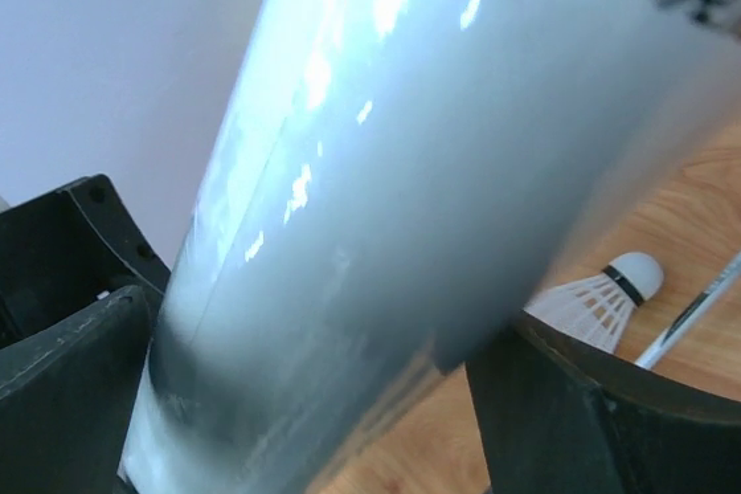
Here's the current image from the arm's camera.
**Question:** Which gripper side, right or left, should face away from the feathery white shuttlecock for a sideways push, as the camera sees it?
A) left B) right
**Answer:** A)

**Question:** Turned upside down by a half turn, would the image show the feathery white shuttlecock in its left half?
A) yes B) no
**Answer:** A)

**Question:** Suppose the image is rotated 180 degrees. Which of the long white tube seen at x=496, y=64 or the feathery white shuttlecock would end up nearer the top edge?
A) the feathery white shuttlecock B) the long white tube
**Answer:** A)

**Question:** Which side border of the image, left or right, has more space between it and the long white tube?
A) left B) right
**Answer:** A)

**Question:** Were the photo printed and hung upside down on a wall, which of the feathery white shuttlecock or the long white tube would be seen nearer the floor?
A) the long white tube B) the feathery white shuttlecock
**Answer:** A)

